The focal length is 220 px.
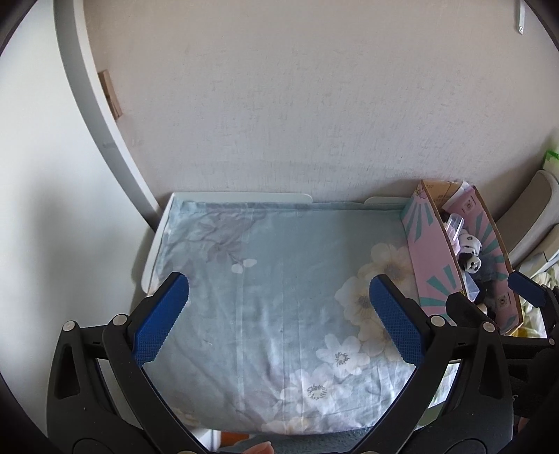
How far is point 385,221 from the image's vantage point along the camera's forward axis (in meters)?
0.350

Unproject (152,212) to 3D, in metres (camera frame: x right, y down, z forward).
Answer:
(-0.218, -0.014, 0.318)

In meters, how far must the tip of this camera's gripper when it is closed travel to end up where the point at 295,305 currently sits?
0.156

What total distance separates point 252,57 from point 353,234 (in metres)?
0.290

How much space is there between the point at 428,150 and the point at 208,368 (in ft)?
1.422

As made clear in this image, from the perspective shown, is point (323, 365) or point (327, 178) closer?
point (323, 365)

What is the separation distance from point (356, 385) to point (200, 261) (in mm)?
278

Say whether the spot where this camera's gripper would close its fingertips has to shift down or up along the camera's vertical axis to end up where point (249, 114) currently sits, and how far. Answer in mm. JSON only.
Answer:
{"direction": "up", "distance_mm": 156}

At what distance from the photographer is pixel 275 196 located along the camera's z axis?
32.9 centimetres

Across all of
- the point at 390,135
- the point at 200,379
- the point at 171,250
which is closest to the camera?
the point at 200,379

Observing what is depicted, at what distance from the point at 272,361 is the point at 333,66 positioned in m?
0.342

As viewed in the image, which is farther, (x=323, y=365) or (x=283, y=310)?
(x=283, y=310)

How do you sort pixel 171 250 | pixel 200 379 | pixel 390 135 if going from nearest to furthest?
pixel 200 379, pixel 390 135, pixel 171 250

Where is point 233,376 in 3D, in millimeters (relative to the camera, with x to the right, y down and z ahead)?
(-57, 188, 203)

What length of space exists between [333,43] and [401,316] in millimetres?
236

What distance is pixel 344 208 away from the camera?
359 mm

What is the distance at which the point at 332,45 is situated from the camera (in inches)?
6.31

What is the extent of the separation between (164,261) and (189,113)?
21.9 centimetres

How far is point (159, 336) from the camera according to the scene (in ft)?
0.238

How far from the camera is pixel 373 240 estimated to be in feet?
1.074

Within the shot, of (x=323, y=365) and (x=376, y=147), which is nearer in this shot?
(x=323, y=365)

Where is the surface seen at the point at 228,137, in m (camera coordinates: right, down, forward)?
(-0.064, -0.102, 0.244)

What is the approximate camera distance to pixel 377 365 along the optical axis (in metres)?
0.208

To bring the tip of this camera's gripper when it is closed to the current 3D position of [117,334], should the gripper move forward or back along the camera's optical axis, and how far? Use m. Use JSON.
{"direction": "back", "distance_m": 0.075}

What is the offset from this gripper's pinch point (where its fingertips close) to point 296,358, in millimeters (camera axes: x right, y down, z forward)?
(20, 133, 90)

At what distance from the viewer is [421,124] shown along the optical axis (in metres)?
0.227

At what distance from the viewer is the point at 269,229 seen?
0.337m
